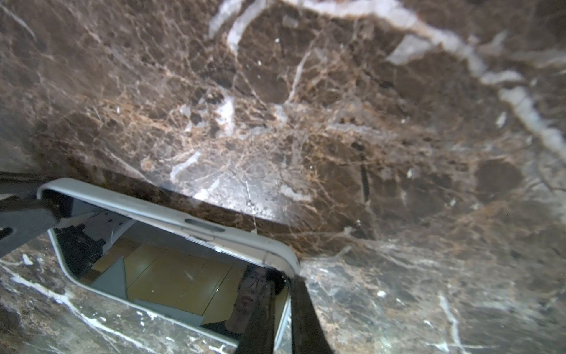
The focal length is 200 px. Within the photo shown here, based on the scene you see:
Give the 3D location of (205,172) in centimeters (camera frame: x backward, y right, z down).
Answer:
(-10.0, -4.0, -0.2)

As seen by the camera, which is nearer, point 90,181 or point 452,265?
point 452,265

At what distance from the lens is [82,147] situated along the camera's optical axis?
4.31 inches

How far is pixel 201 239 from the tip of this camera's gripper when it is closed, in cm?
4.7

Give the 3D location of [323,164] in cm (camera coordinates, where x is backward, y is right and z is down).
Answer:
(-8.8, 1.8, -0.5)

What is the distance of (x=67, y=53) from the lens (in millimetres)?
94

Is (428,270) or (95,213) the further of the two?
(95,213)

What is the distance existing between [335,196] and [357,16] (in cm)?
6.6

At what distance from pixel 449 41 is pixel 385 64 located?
21 mm

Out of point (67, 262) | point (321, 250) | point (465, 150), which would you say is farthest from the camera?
point (67, 262)

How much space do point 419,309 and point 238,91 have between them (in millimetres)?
135

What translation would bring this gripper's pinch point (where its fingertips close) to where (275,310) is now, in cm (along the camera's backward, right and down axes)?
(-1.1, -0.3, 1.7)

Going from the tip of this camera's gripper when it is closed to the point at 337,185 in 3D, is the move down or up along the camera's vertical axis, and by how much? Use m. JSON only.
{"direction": "up", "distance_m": 0.046}

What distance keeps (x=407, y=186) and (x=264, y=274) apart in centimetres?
8.2

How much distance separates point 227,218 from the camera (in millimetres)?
107

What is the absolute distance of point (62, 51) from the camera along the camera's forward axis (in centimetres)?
9.4

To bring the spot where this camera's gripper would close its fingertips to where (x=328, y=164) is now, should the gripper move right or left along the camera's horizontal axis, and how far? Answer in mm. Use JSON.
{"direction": "right", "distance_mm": 21}

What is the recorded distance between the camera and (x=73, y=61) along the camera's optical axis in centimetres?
9.4

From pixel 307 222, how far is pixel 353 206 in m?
0.023

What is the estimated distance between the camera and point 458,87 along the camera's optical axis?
0.232 feet

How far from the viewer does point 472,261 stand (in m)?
0.090

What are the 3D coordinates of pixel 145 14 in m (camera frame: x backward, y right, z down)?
(-0.082, -0.057, -0.063)

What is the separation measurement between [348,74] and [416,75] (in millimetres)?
24

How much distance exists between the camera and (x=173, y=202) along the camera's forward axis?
110mm

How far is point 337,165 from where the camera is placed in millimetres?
87

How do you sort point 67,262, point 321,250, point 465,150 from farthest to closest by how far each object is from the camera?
1. point 67,262
2. point 321,250
3. point 465,150

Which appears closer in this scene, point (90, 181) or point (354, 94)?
point (354, 94)
